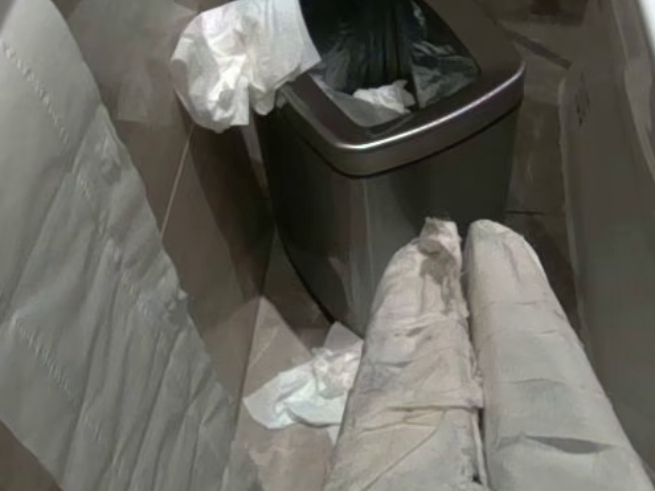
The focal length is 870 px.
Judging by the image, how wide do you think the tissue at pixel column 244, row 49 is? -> 10.7 cm
